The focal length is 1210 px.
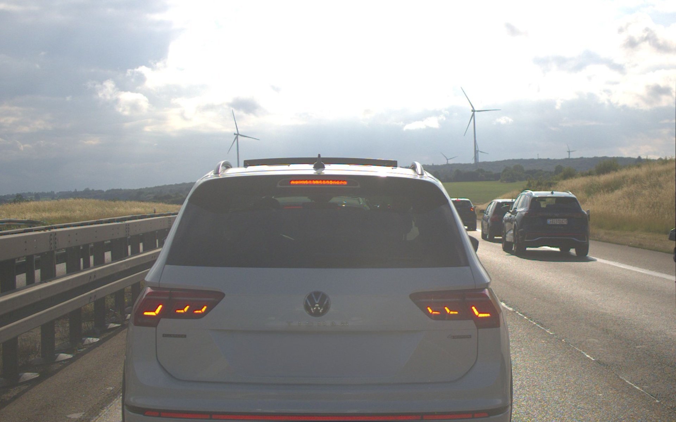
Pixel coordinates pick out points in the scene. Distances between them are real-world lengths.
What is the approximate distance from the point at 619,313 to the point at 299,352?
35.5 feet

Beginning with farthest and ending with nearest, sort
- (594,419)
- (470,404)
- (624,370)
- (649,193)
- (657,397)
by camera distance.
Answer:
(649,193) > (624,370) > (657,397) > (594,419) > (470,404)

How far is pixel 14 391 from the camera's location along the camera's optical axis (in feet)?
32.7

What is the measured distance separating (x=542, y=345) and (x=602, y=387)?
2.47 m

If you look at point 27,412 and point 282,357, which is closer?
point 282,357

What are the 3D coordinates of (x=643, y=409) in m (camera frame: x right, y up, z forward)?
(2.17, -1.42, 8.53)

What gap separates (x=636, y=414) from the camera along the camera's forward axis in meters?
8.35

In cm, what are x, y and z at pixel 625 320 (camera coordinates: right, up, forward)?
(350, -137, 1457)

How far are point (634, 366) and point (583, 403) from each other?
6.73ft

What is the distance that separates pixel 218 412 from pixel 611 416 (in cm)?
388

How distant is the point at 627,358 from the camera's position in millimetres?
11119

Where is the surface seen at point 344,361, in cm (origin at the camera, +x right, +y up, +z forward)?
(4, -65, 510)

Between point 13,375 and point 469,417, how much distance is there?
671 centimetres

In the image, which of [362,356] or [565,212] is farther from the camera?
[565,212]

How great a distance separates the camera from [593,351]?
11.6m

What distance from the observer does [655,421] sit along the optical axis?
799 cm

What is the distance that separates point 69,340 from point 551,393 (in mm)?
6701

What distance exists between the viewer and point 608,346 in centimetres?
1192

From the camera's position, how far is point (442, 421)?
16.6ft

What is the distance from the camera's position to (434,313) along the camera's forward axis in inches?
202

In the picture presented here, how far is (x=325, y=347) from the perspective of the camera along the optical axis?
509 centimetres

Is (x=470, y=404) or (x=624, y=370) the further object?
(x=624, y=370)

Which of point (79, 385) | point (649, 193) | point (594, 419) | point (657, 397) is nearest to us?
point (594, 419)
